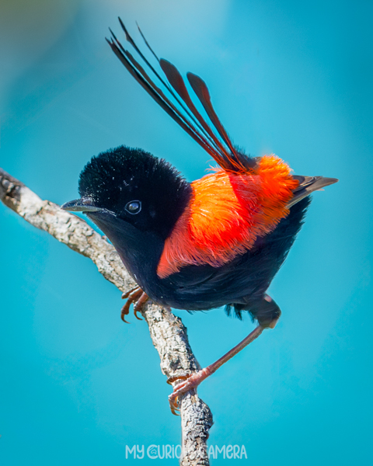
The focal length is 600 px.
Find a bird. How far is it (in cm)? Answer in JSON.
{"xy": [195, 214], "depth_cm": 13.0}
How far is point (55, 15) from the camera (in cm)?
19.2
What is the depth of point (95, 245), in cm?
18.2
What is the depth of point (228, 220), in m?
0.127
